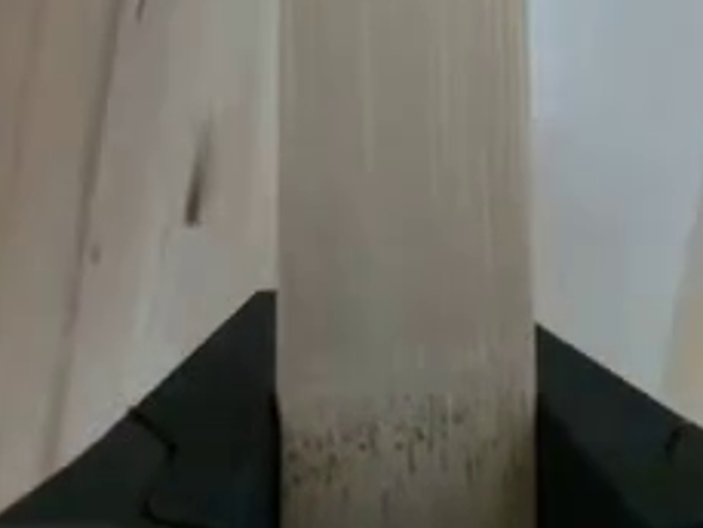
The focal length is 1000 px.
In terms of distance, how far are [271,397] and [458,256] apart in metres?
0.02

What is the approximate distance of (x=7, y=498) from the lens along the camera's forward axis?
0.16 meters

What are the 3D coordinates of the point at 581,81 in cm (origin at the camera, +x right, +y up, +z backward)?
(3.6, 2.9, -16.0)

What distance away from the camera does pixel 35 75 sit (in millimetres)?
146

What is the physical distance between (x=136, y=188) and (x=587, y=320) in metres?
0.08

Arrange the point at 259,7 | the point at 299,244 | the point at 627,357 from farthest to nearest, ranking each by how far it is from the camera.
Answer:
the point at 627,357 > the point at 259,7 > the point at 299,244

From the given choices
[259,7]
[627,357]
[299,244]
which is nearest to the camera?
[299,244]

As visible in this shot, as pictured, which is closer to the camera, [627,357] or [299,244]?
[299,244]

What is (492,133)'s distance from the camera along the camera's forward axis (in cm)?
7.7

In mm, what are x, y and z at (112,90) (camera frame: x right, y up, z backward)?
(-37, 26, -148)

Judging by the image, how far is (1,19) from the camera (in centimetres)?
14.3

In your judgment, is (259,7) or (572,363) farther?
(259,7)

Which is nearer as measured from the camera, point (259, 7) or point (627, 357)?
point (259, 7)

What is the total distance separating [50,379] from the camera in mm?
157

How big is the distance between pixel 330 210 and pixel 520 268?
0.60 inches

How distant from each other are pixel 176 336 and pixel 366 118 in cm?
9.0

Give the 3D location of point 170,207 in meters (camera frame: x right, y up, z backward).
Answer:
(-0.028, 0.009, -0.154)

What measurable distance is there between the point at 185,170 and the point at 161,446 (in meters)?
0.09

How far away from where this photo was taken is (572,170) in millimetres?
163

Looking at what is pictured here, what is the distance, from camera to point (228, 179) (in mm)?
154

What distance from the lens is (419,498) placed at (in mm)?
77

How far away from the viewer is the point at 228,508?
63 millimetres
